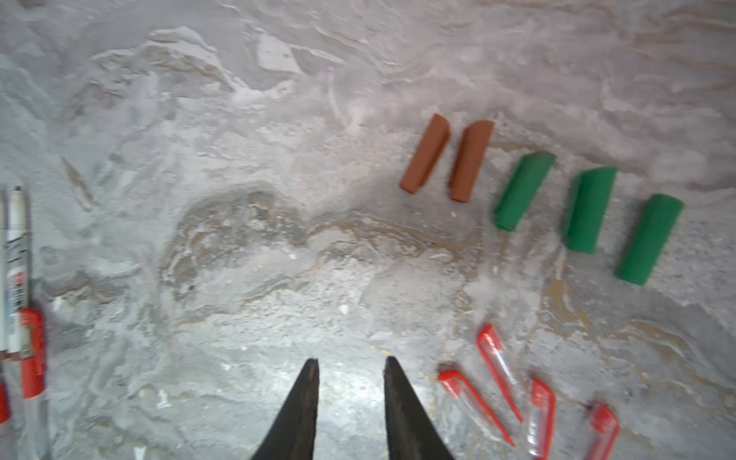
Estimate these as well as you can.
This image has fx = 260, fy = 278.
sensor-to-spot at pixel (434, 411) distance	0.070 m.
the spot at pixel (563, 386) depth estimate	0.144 m.
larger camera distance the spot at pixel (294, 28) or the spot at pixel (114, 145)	The spot at pixel (114, 145).
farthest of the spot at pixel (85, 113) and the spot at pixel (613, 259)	The spot at pixel (85, 113).
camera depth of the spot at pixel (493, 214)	0.150 m.
